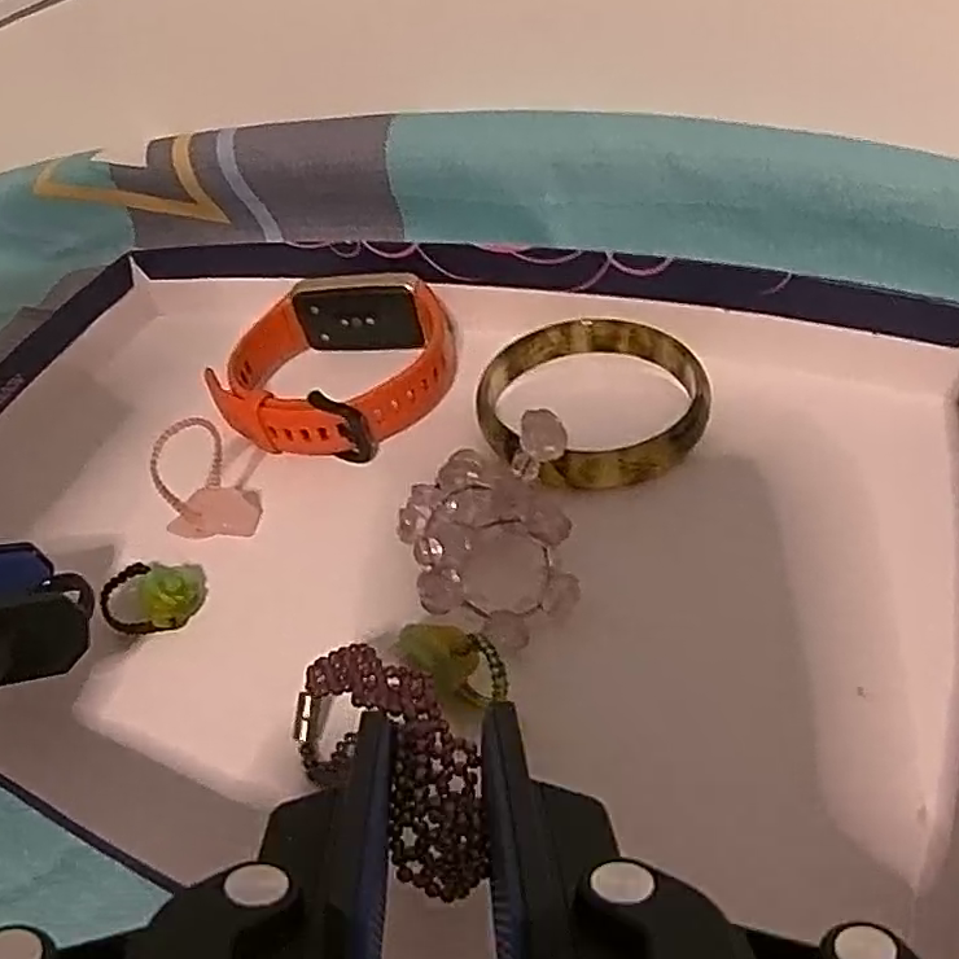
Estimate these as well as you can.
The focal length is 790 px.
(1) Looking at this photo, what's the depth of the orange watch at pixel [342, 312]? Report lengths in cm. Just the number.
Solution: 23.6
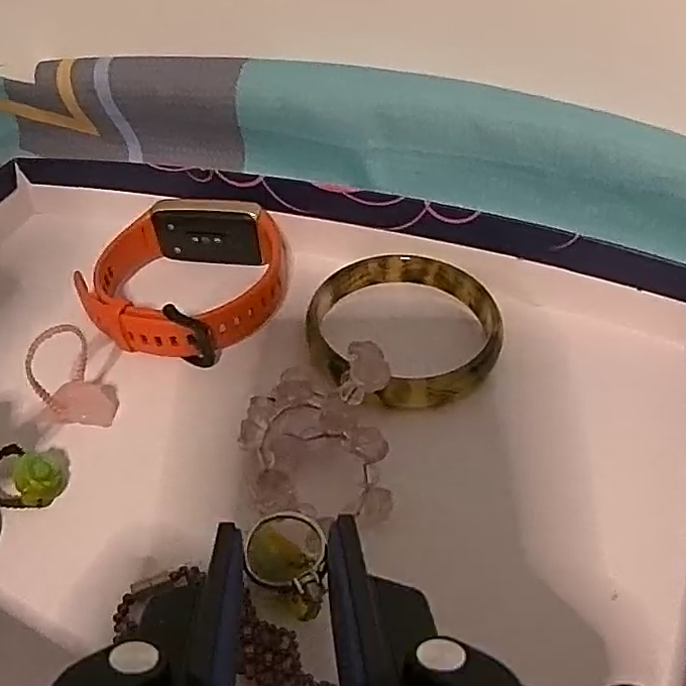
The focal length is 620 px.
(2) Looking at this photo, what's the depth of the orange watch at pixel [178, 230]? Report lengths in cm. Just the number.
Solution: 21.8
